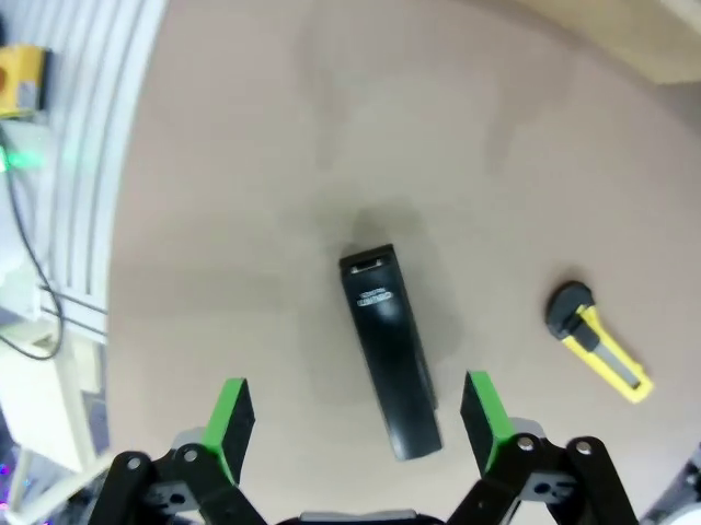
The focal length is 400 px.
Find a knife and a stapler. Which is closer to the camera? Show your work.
Knife: at (600, 341), depth ≈ 23.7 cm
Stapler: at (391, 351), depth ≈ 20.0 cm
Comparison: 20.0 < 23.7
Closer to the camera: stapler
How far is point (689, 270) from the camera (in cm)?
22.8
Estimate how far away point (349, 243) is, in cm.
22.6
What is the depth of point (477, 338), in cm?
24.3
